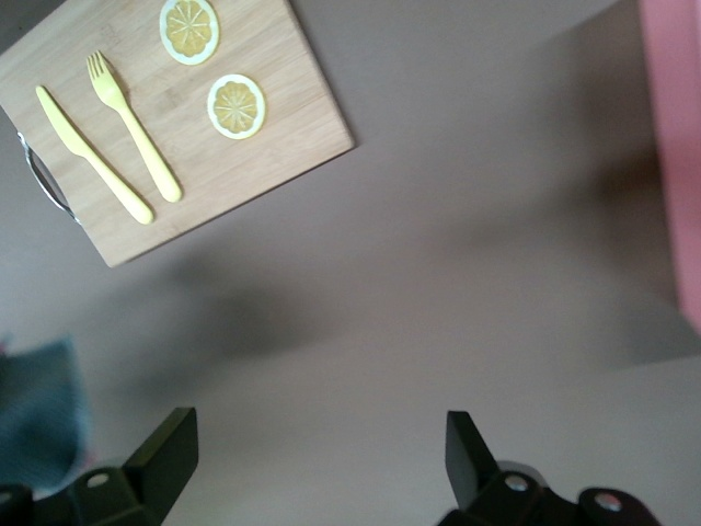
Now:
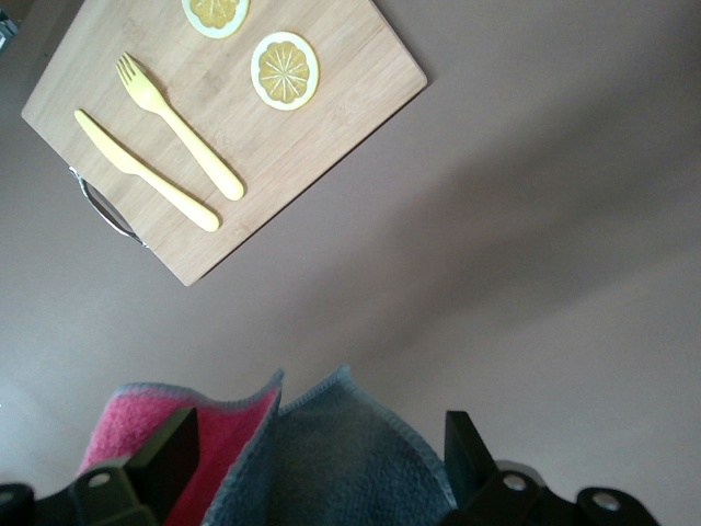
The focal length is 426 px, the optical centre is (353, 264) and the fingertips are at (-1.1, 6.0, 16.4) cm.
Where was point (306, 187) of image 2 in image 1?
[236, 206]
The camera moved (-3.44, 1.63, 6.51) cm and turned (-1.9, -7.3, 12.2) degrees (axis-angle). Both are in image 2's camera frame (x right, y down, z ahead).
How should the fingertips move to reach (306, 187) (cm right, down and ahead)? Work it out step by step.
Same point in image 1: (236, 206)
Lens distortion: small
Corrected for the turn = (236, 206) rotated by (1.9, 7.3, -12.2) degrees = (281, 213)
Parallax in y = 213 - 187 = 26 px
Pixels from centre = 213 - 264 = -51 px
Depth = (focal length * move down - pixels from centre * move ahead) / parallax = (426 * 1.63 - (-51) * 6.51) / 26 = (694.38 - (-332.01)) / 26 = 1026.39 / 26 = 39.5 cm
Right of the camera = (x - centre x) * depth / focal length = (306 - 353) * 39.5 / 426 = -4.4 cm
Down from the camera = (y - centre y) * depth / focal length = (187 - 264) * 39.5 / 426 = -7.1 cm
From the fingertips = (right, down, depth) - fingertips = (-4.4, -7.1, 39.5) - (-1.1, 6.0, 16.4) = (-3.3, -13.1, 23.1) cm
Would closing now pinch that exact spot? no
